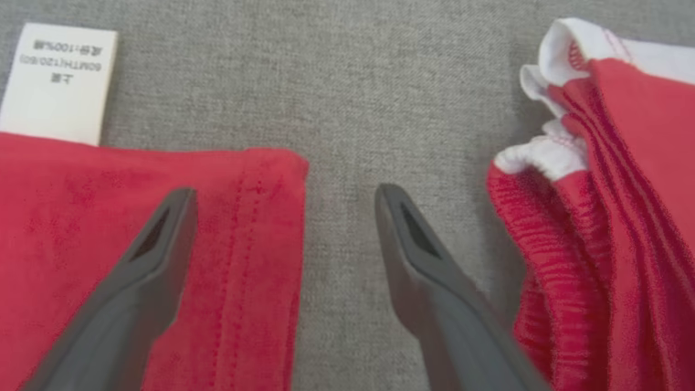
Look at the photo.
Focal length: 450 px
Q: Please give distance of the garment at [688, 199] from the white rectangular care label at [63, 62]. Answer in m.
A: 0.163
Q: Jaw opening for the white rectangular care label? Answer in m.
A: 0.027
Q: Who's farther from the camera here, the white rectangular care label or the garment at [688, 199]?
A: white rectangular care label
